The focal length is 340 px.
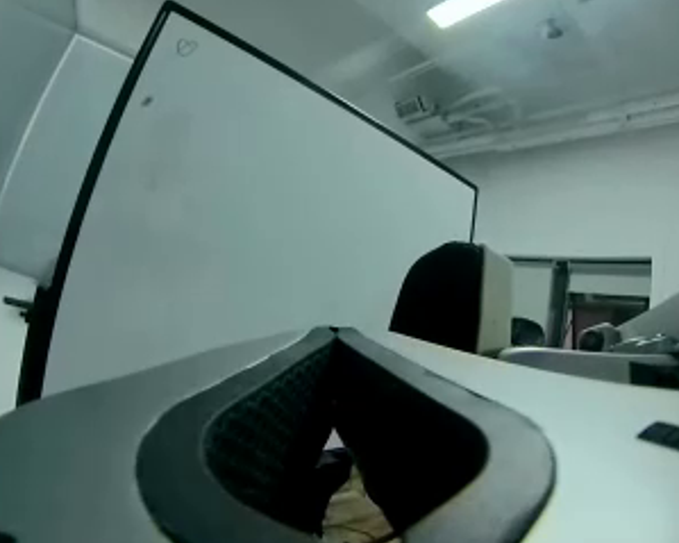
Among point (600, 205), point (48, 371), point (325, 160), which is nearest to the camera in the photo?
point (48, 371)

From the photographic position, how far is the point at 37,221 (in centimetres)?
184.1

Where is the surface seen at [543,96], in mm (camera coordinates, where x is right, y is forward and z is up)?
(1809, 2441, 1396)

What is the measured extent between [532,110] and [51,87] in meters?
3.840

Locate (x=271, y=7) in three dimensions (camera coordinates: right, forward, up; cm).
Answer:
(-57.0, 220.2, 211.5)

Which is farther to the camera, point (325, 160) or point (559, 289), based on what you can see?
point (559, 289)

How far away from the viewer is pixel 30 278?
1.895 metres

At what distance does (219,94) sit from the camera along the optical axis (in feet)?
1.929

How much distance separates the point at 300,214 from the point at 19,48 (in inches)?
64.71

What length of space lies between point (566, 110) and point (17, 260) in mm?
4326

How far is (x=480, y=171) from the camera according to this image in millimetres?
3330

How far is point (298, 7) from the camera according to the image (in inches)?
90.92

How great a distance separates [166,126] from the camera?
0.540 metres

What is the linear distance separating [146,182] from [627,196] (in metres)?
3.197

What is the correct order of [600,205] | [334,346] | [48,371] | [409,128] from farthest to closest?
[409,128], [600,205], [48,371], [334,346]

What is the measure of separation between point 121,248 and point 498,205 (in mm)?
3323

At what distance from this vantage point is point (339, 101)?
781 millimetres

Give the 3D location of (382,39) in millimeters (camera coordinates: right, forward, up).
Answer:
(451, 2812, 2231)

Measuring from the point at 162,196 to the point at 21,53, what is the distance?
1544 millimetres

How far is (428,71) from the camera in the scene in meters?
2.977

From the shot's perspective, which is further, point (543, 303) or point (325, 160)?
point (543, 303)

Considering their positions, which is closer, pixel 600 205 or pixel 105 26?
pixel 105 26

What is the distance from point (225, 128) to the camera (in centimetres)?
61.3
